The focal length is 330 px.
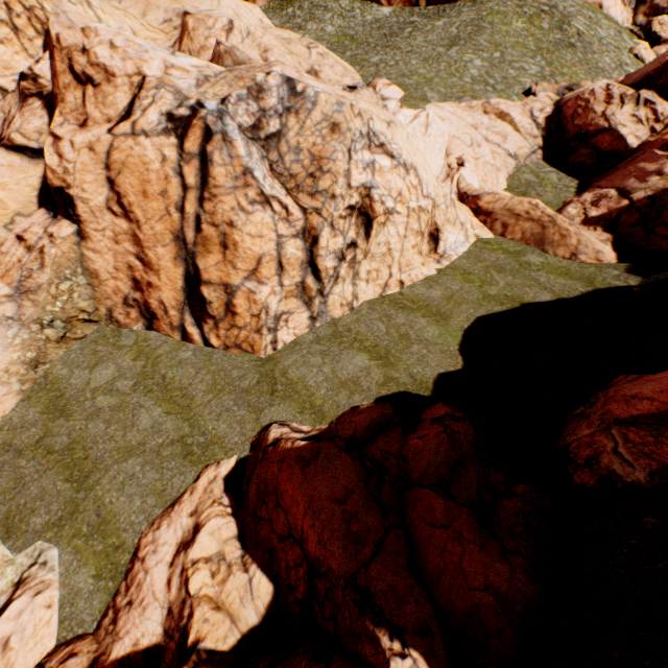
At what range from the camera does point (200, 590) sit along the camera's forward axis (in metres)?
7.02

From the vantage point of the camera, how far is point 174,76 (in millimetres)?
11930

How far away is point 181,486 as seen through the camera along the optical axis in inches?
357

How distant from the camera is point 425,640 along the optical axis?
5340mm

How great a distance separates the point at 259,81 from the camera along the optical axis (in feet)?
37.1

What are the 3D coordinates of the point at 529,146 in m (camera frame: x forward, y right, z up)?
(22.64, 13.27, 12.70)

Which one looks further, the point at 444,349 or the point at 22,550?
the point at 444,349

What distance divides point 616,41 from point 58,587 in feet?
194

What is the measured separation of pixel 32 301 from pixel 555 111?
31501mm

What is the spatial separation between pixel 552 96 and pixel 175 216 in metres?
27.4

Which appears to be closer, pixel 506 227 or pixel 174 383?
pixel 174 383

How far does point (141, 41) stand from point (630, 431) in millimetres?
18837

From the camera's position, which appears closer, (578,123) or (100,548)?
(100,548)

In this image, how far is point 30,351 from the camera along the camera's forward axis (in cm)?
1166

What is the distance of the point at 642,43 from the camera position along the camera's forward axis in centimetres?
3819

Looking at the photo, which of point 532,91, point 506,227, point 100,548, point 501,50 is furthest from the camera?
point 501,50

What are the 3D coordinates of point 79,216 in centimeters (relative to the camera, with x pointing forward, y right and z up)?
(1185, -902, 417)

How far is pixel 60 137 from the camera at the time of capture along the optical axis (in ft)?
38.7

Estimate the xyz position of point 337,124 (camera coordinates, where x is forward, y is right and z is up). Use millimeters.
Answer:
(11406, 125, 7147)

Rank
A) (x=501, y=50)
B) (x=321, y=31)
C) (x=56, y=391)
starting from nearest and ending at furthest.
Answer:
(x=56, y=391) → (x=501, y=50) → (x=321, y=31)

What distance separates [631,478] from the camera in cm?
643

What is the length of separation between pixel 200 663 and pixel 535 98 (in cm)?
3324

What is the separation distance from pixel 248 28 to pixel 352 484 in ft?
93.5
